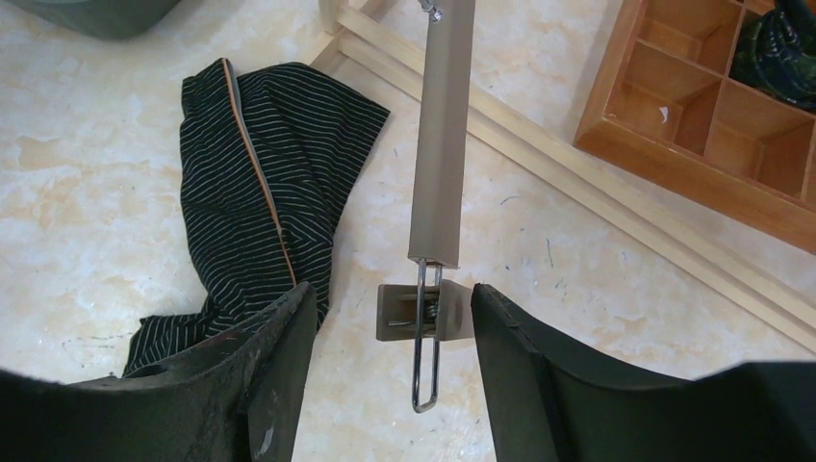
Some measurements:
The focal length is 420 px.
**Question:** lateral offset of the black striped underwear at (281, 129) from the gripper fingers (cm)?
**Answer:** 9.3 cm to the left

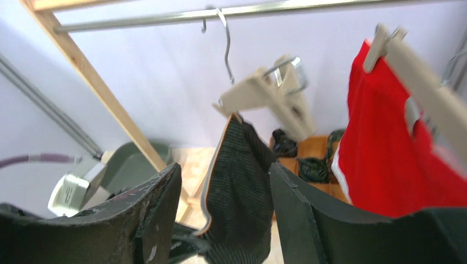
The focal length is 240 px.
**Question:** lateral offset of the cloth at (396, 179) from the gripper fingers (cm)?
**Answer:** 19.8 cm to the right

